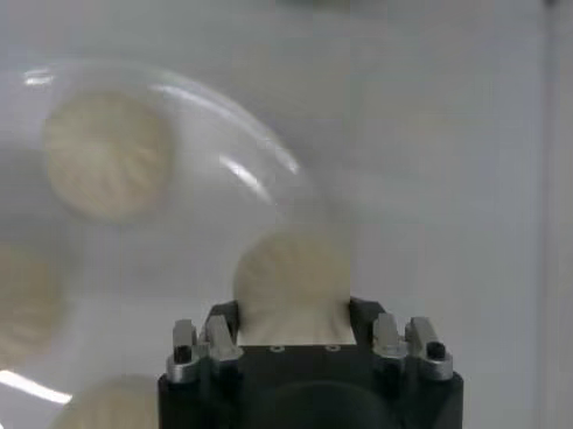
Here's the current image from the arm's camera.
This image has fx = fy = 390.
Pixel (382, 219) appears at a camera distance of 320 millimetres.
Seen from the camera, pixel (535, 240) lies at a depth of 364 millimetres.
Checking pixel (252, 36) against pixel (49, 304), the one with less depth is pixel (49, 304).
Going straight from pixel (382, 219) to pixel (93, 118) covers 227 millimetres.
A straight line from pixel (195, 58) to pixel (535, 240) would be 343 millimetres long.
